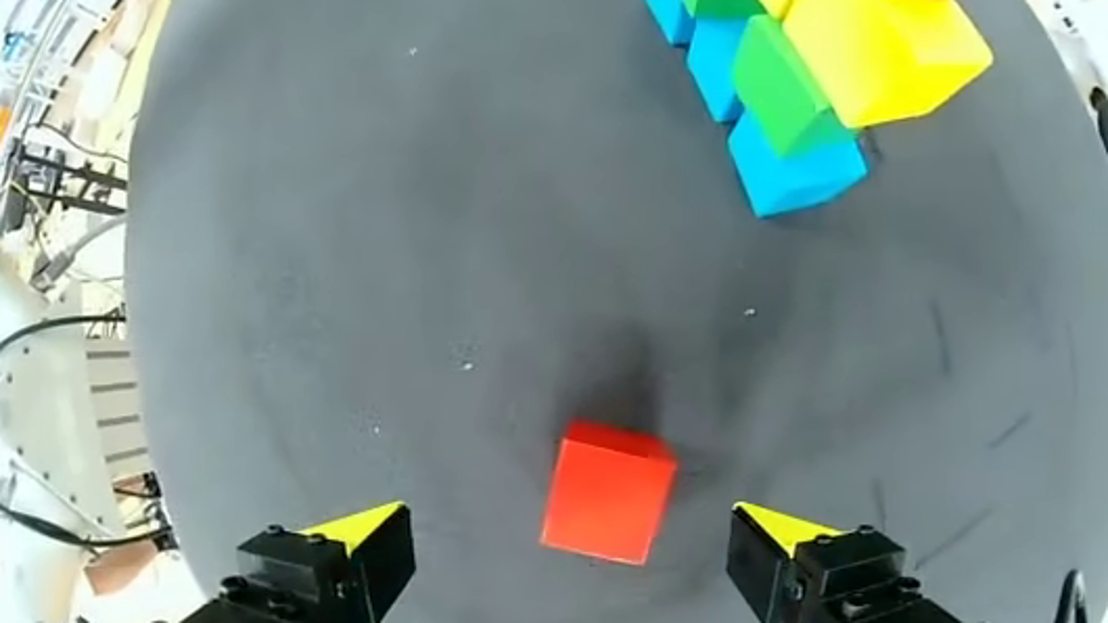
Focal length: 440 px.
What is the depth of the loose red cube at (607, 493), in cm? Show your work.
True size ≈ 3.0 cm
Opposite edges: (550, 481), (664, 506)
Size in the image = √((664 − 550)² + (506 − 481)²) = 117 px
Depth = focal length × true size / size in the image = 440 × 3.0 / 117 = 11.3 cm
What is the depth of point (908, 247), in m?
0.13
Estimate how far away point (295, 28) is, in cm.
14.1
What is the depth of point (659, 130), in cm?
13.4
